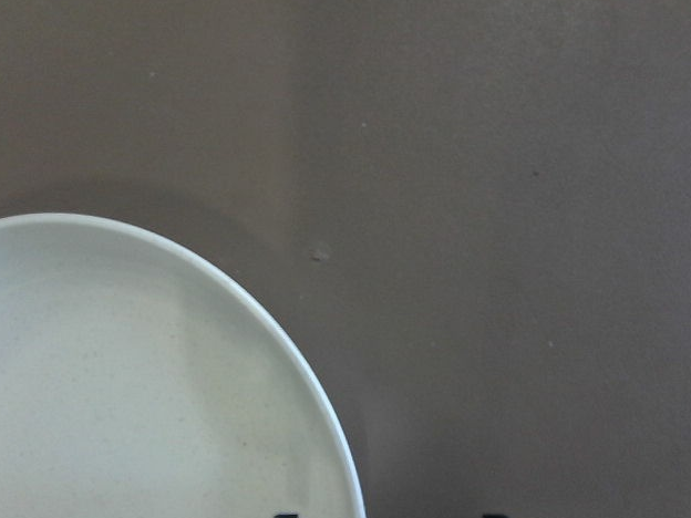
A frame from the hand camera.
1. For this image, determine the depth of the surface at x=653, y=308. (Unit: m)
around 0.157 m
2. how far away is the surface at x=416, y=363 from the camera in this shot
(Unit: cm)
around 17.0 cm
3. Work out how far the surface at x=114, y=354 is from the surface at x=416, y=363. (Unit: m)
around 0.106 m
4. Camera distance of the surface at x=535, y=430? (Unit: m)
around 0.164 m
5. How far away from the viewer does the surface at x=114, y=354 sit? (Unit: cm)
around 18.1 cm
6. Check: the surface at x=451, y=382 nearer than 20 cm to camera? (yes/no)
yes
